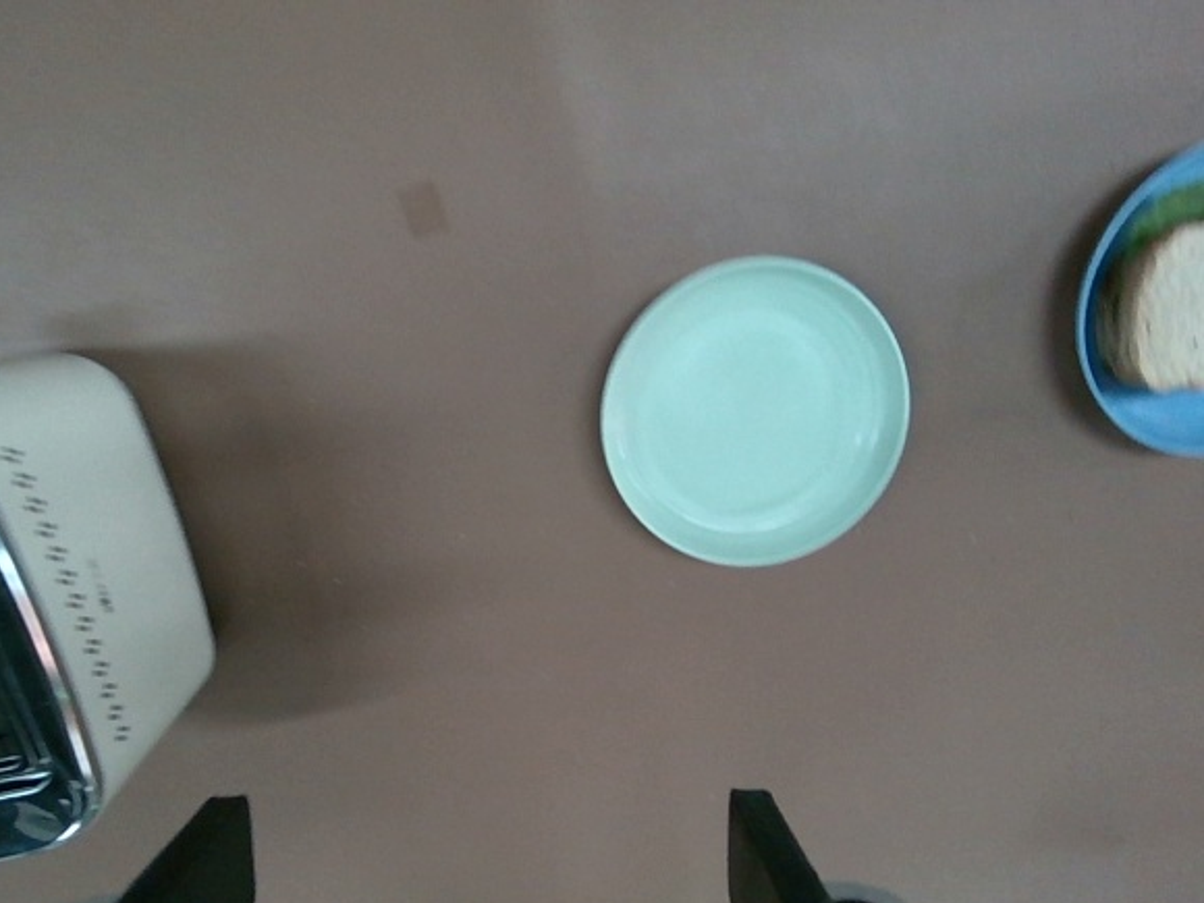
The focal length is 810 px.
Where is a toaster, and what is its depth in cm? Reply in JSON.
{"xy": [32, 603], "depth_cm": 38.5}
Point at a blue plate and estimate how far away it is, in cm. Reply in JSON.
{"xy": [1117, 391], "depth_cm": 52.8}
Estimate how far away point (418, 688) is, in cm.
59.4
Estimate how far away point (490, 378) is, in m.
0.530
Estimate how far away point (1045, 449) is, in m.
0.552
